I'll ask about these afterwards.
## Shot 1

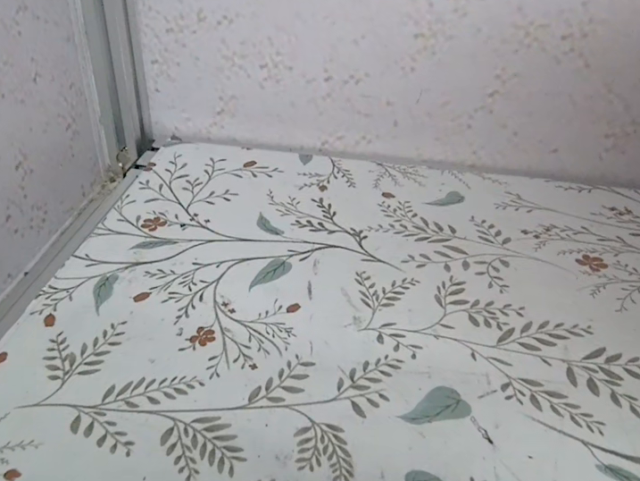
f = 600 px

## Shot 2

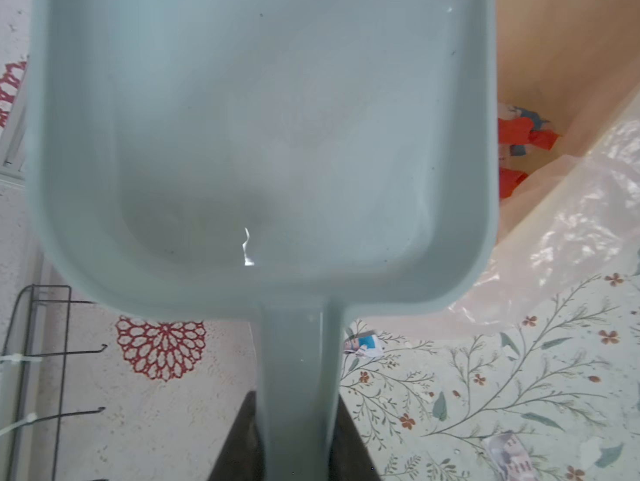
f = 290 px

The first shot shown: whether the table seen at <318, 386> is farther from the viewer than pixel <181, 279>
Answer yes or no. No
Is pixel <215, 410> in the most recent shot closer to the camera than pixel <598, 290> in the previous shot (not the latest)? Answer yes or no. No
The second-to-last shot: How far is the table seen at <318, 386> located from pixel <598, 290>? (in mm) 164 mm
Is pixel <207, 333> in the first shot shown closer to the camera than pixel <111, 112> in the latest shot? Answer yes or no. No
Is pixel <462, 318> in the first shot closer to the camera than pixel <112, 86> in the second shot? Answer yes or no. No
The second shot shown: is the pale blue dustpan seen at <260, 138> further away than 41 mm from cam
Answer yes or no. Yes
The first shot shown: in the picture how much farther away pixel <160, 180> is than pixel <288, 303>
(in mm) 101 mm
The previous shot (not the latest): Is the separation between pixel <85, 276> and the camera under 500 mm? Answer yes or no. Yes
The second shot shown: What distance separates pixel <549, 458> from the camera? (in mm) 332 mm
